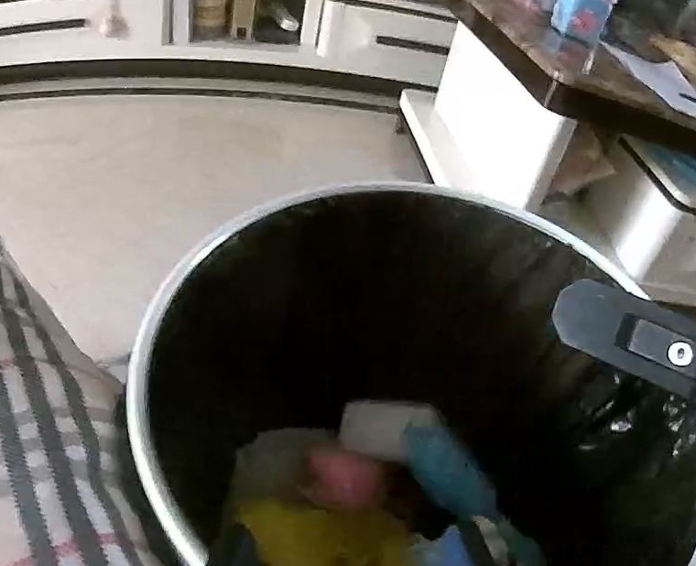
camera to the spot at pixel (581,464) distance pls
roughly 22.5 centimetres
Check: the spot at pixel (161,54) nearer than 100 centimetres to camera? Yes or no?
no
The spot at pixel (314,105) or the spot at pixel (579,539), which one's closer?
the spot at pixel (579,539)
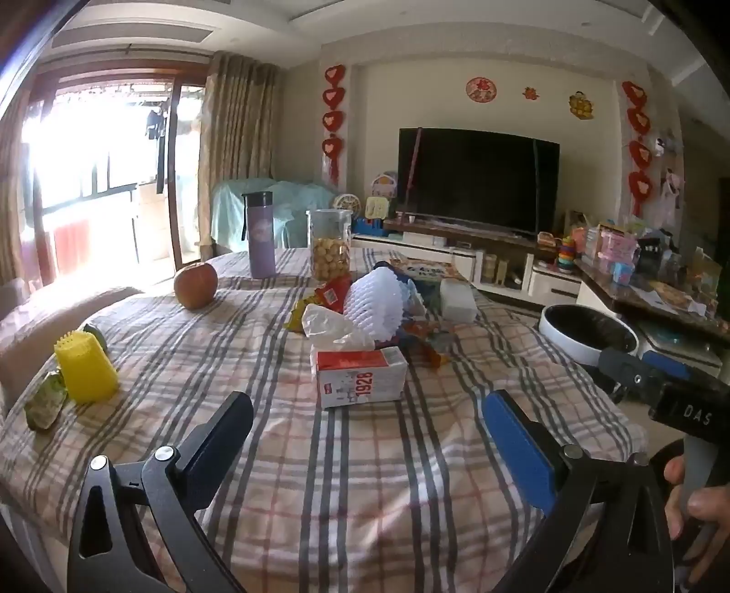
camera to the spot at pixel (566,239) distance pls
roughly 149.2 centimetres
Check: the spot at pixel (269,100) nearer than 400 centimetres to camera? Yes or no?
yes
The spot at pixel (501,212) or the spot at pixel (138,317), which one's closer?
the spot at pixel (138,317)
